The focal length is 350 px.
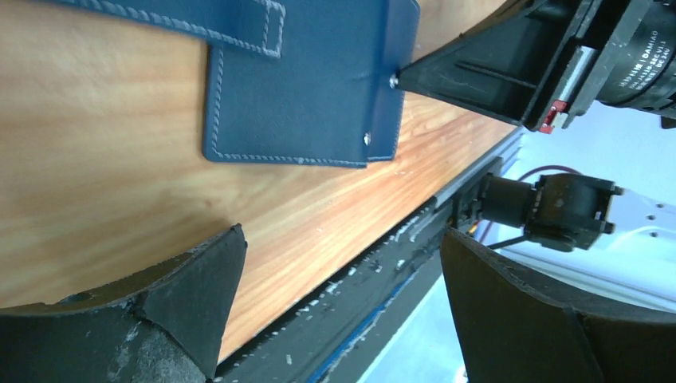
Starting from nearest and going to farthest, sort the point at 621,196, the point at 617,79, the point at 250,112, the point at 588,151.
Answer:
the point at 250,112, the point at 617,79, the point at 621,196, the point at 588,151

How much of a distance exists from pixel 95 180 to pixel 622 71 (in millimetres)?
253

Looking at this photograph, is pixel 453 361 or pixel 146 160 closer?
pixel 146 160

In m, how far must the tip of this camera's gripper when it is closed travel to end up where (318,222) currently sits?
0.05

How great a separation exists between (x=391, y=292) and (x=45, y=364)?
28.6cm

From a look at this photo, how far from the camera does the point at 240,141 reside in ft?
0.45

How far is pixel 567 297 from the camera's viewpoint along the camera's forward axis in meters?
0.08

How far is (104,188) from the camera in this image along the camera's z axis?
0.10 m

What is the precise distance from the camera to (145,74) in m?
0.11

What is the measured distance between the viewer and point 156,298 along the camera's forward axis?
8.0cm

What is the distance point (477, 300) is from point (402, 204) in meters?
0.18

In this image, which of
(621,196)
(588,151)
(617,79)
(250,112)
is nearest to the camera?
(250,112)

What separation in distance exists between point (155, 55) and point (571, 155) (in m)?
0.76

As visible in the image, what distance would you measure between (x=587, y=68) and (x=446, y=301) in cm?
37.8

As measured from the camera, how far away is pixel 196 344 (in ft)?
0.34

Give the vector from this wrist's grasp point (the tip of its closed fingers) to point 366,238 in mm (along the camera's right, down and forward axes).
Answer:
(17, 14, 103)

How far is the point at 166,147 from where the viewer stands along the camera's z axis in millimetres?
118

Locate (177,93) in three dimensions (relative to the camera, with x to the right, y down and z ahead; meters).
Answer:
(-0.057, -0.034, 0.116)

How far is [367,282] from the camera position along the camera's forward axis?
10.76 inches

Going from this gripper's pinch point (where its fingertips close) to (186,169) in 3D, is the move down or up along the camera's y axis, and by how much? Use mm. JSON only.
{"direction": "up", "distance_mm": 27}

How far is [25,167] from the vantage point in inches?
3.51

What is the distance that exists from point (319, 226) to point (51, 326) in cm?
15.3

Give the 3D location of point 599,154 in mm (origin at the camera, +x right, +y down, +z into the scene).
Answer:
(481, -76, 643)

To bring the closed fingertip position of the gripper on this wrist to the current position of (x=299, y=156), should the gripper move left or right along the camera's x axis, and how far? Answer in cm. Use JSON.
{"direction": "left", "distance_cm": 2.0}

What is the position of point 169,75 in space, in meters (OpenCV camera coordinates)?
(-0.058, -0.040, 0.113)

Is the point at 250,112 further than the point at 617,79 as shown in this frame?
No
